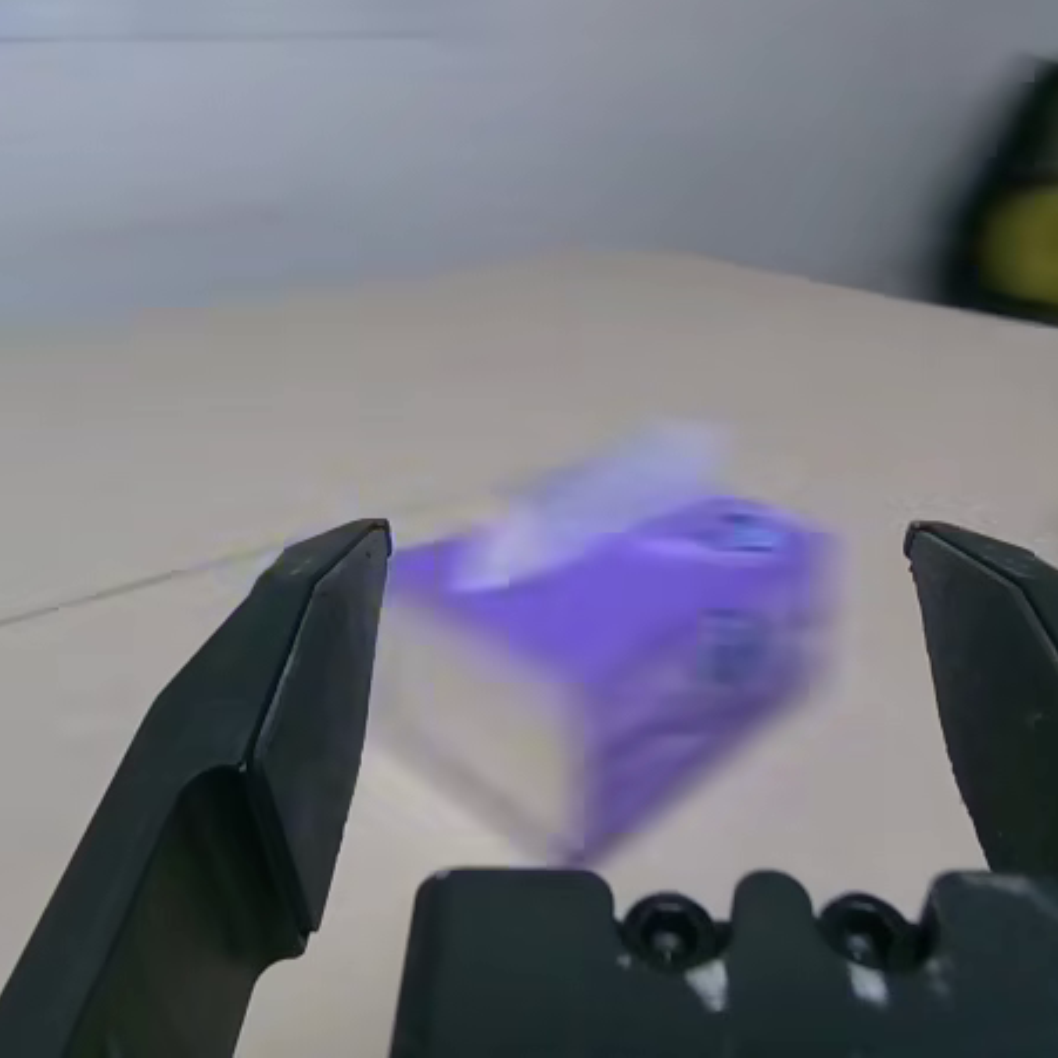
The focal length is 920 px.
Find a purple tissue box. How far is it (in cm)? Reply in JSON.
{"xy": [571, 693], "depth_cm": 22.4}
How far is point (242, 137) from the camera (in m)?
1.132
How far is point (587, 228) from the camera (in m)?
1.498
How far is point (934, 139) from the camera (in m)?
1.914
